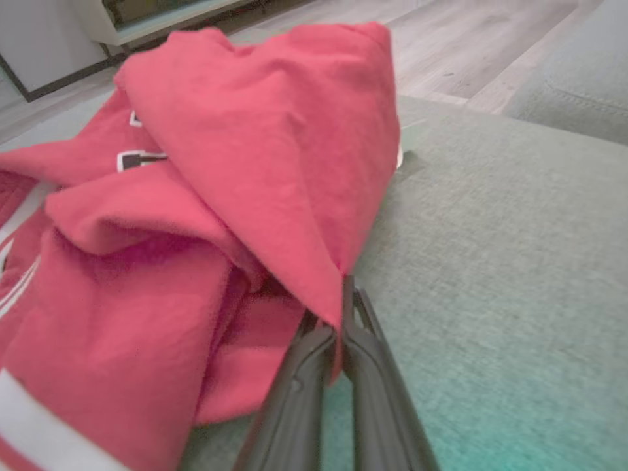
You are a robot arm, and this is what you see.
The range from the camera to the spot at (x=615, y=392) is 8.2 centimeters.
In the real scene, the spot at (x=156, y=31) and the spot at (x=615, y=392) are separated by 208.9 centimeters, point to point.
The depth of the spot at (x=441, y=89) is 108.1 centimeters.
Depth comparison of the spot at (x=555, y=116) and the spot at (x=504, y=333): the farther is the spot at (x=555, y=116).
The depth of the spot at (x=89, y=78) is 181.9 centimeters.
